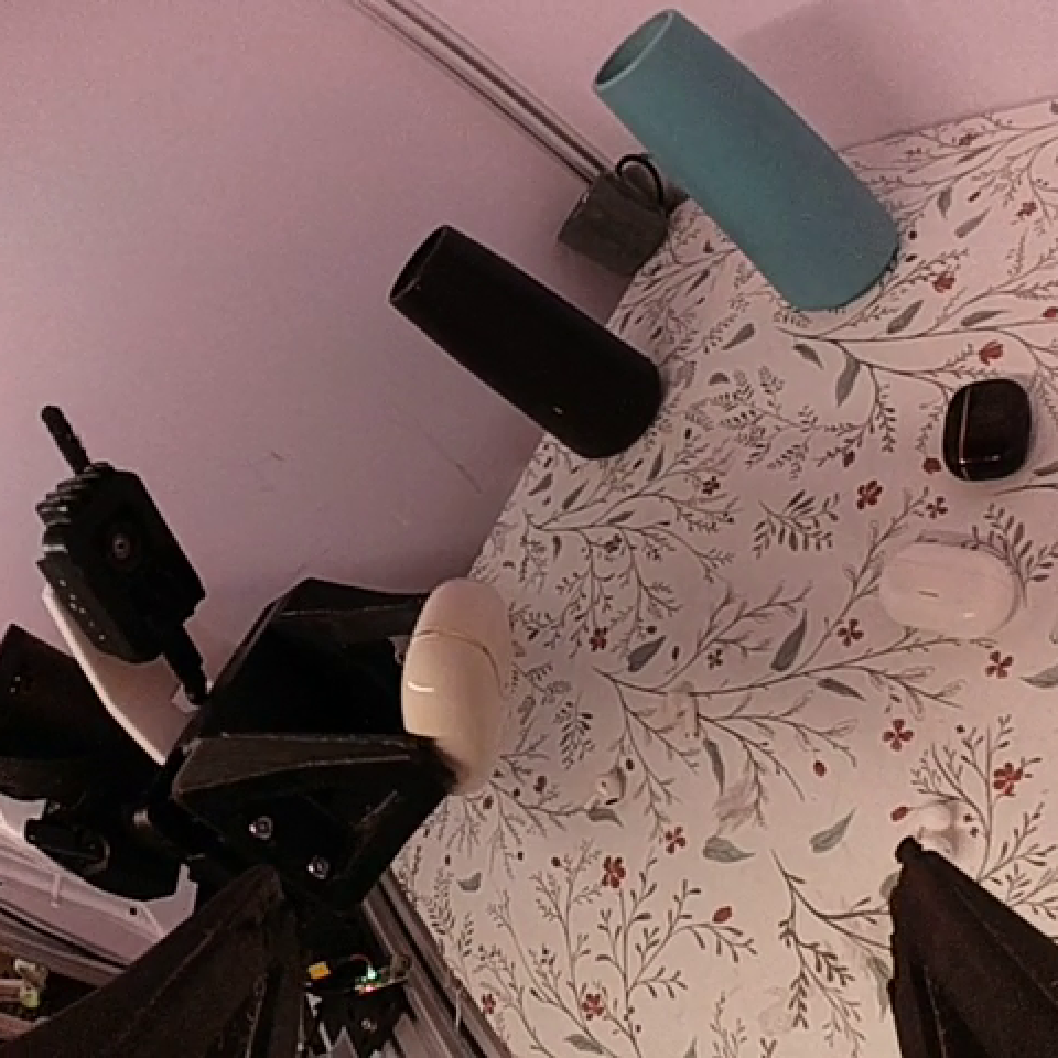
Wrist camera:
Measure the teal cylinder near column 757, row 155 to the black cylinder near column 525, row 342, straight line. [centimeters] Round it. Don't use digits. Twenty-one centimetres
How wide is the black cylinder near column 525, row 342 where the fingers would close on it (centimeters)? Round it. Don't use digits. Nine centimetres
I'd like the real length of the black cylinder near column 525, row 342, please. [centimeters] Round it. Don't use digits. Twenty-two centimetres
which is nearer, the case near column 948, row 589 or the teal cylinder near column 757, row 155 The case
